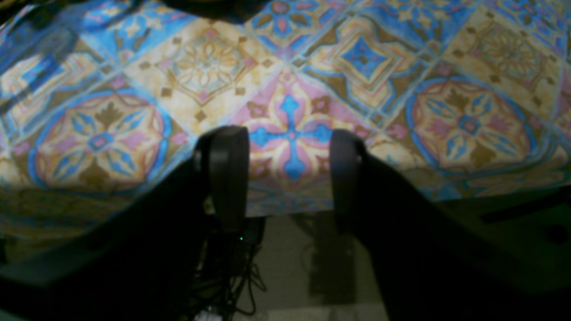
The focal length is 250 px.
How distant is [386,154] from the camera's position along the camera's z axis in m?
0.163

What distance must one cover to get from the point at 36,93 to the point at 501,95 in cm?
34.6

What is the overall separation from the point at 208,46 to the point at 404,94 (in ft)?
0.516

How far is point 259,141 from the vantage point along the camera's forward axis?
164mm

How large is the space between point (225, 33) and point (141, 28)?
70 millimetres

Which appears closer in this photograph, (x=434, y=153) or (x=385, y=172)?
(x=385, y=172)

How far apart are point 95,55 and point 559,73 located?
375 mm

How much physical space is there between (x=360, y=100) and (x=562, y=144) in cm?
14.6

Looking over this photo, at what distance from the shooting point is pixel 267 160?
15.8cm

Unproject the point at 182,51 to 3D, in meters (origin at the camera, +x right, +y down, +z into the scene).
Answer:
(-0.082, -0.087, 0.196)

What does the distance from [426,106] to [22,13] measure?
344 mm

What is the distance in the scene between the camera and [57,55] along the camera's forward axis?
190 millimetres

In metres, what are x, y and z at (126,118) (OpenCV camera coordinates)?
(-0.110, -0.029, 0.169)

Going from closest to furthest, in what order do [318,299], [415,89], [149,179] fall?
1. [149,179]
2. [415,89]
3. [318,299]

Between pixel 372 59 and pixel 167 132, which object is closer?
pixel 167 132

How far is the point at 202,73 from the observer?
187 mm

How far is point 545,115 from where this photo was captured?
0.181 metres

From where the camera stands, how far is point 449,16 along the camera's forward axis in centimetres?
22.1

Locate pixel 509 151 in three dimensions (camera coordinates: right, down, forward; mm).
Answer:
(153, -6, 167)

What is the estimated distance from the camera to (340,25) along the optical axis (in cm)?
21.2

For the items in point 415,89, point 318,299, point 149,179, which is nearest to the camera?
point 149,179

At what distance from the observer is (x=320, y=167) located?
0.158 metres

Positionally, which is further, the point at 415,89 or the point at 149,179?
the point at 415,89
